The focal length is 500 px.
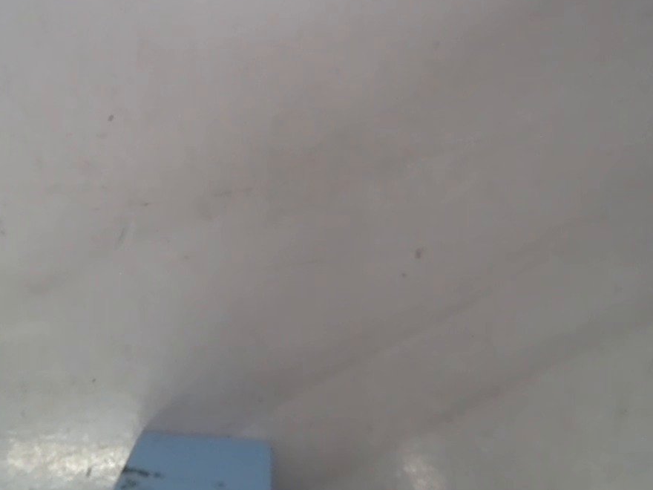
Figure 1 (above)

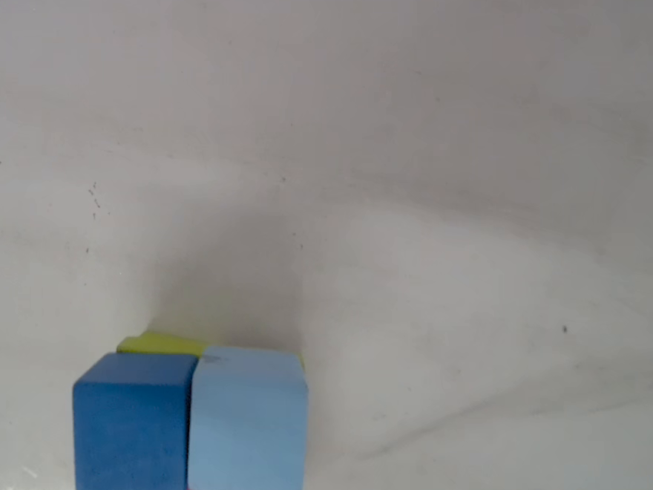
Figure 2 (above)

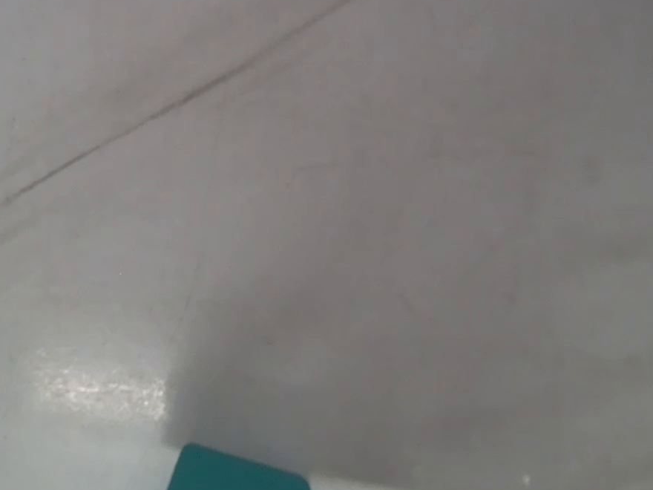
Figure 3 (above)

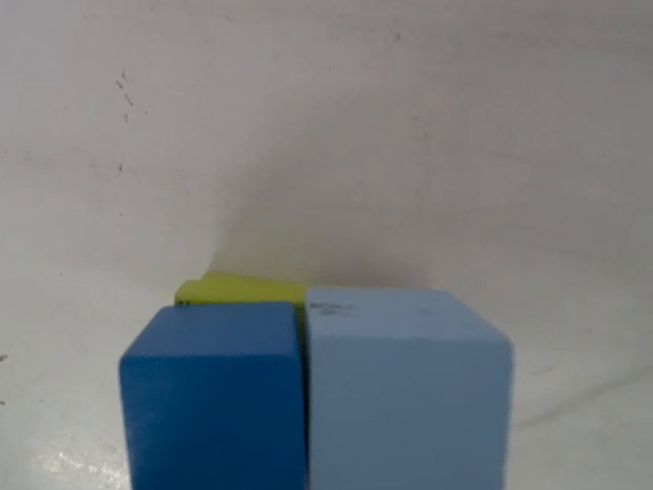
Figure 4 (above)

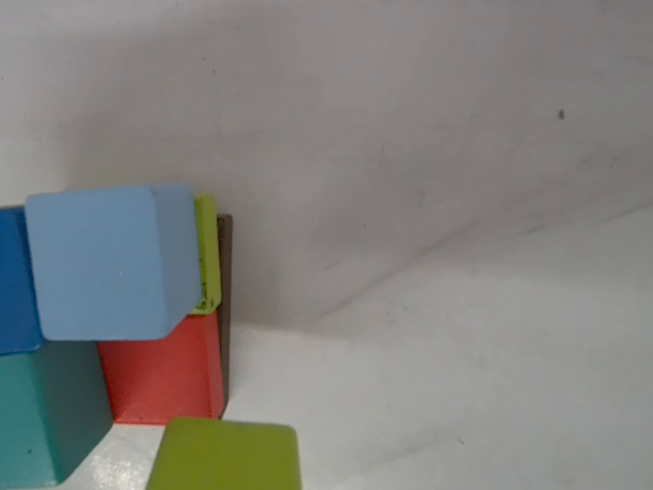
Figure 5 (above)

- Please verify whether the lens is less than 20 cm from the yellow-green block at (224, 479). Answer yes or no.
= yes
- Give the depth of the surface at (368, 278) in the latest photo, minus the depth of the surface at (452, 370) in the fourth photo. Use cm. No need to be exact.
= 8
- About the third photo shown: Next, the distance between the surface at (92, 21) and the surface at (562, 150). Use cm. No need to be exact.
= 9
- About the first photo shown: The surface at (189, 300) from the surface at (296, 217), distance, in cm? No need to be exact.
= 3
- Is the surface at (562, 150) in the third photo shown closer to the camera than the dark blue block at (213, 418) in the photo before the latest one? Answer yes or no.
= no
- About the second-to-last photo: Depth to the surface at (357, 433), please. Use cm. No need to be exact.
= 8
